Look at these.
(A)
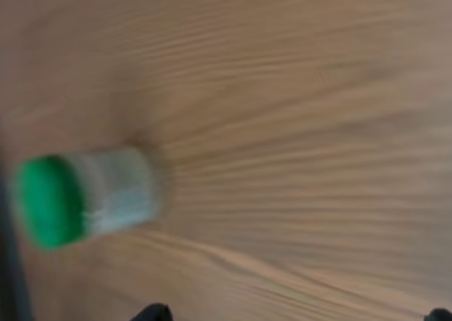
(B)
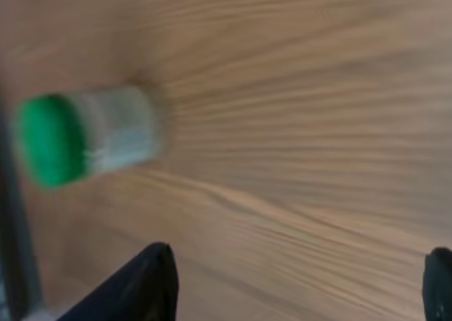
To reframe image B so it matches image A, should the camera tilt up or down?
Up.
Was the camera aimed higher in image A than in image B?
Yes.
